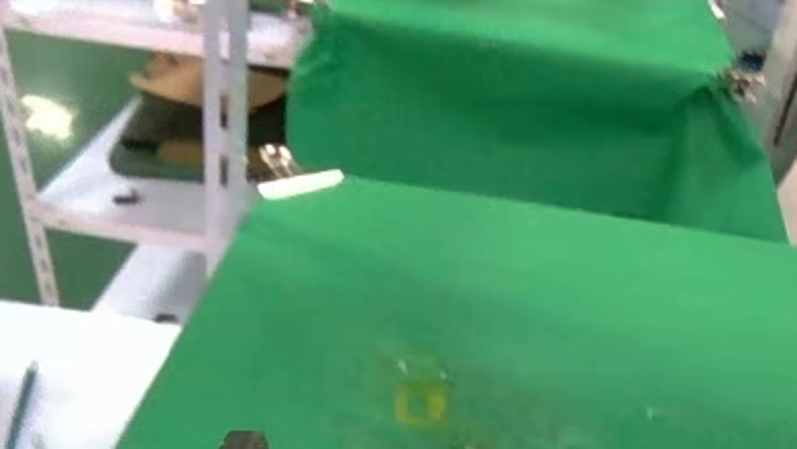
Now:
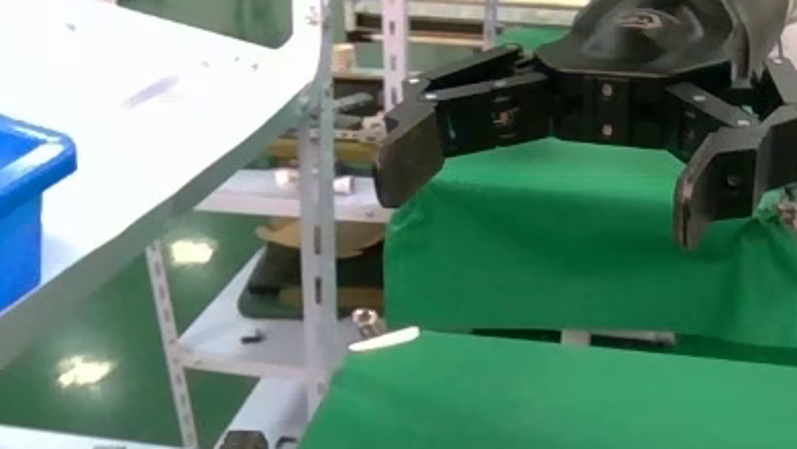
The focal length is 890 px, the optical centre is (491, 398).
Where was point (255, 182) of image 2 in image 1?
[131, 10]
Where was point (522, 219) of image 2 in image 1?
[449, 69]
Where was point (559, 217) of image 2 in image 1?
[491, 70]
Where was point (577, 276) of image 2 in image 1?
[506, 141]
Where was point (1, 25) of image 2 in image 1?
out of view
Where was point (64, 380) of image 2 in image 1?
out of view
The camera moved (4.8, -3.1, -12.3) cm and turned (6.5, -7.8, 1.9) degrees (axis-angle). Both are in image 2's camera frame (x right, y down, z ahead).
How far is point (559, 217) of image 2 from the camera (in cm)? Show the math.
Same point in image 1: (491, 70)
Lens distortion: small
Without the rotation = (491, 70) rotated by (-6.5, 7.8, -1.9) degrees = (602, 177)
Parallax in x = 602 - 559 = 43 px
Pixels from centre = 602 - 491 = 111 px
Depth = (focal length * move right - pixels from centre * move ahead) / parallax = (890 * 4.8 - 111 * (-12.3)) / 43 = (4272 - (-1365.3)) / 43 = 5637.3 / 43 = 131.1 cm
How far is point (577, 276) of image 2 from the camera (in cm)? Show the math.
Same point in image 1: (506, 141)
Lens distortion: small
Without the rotation = (506, 141) rotated by (-6.5, 7.8, -1.9) degrees = (620, 243)
Parallax in x = 620 - 577 = 43 px
Pixels from centre = 620 - 491 = 129 px
Depth = (focal length * move right - pixels from centre * move ahead) / parallax = (890 * 4.8 - 129 * (-12.3)) / 43 = (4272 - (-1586.7)) / 43 = 5858.7 / 43 = 136.2 cm
